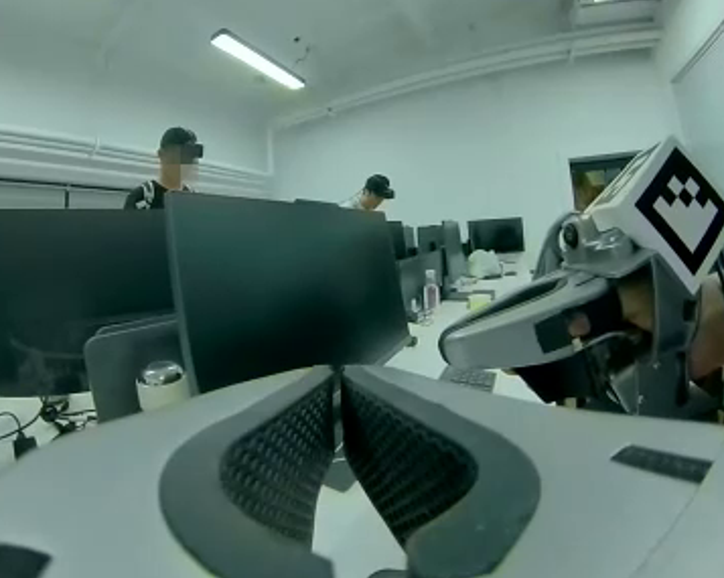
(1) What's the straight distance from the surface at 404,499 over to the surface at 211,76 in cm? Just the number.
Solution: 438.7
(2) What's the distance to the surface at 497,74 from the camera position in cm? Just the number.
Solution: 281.2
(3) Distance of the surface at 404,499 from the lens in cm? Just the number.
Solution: 8.8
